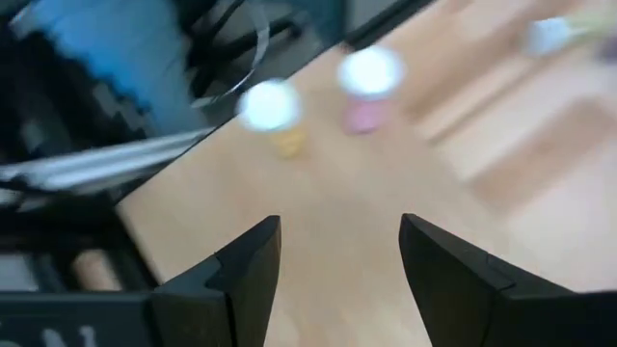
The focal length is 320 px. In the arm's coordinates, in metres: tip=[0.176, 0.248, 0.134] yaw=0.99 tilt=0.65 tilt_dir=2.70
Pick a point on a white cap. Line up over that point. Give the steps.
White cap: at (268, 104)
Spot straight below the gripper: (344, 247)
Offset right in the picture ~ -0.035 m
Offset up in the picture ~ 0.064 m
Picture right, in the arm's axes = (cos(yaw), sin(yaw)) = (cos(0.99), sin(0.99)) = (0.549, 0.836)
Picture up, in the arm's axes = (-sin(yaw), cos(yaw)) = (-0.836, 0.549)
Move = offset right * picture right + offset up * picture up = -0.035 * (0.549, 0.836) + 0.064 * (-0.836, 0.549) = (-0.073, 0.006) m
New position = tip + move = (0.176, 0.248) + (-0.073, 0.006) = (0.103, 0.254) m
Distance to move = sqrt((-0.073)**2 + 0.006**2) = 0.073 m
Lined up to begin with (within 0.02 m)? 0.073 >= 0.02, so no
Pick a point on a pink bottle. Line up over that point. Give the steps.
Pink bottle: at (371, 68)
Spot straight below the gripper: (344, 247)
Offset right in the picture ~ 0.015 m
Offset up in the picture ~ 0.081 m
Picture right, in the arm's axes = (cos(yaw), sin(yaw)) = (cos(0.99), sin(0.99)) = (0.549, 0.836)
Picture up, in the arm's axes = (-sin(yaw), cos(yaw)) = (-0.836, 0.549)
Move = offset right * picture right + offset up * picture up = 0.015 * (0.549, 0.836) + 0.081 * (-0.836, 0.549) = (-0.059, 0.057) m
New position = tip + move = (0.176, 0.248) + (-0.059, 0.057) = (0.117, 0.305) m
Distance to move = sqrt((-0.059)**2 + 0.057**2) = 0.082 m
Lined up to begin with (within 0.02 m)? 0.082 >= 0.02, so no
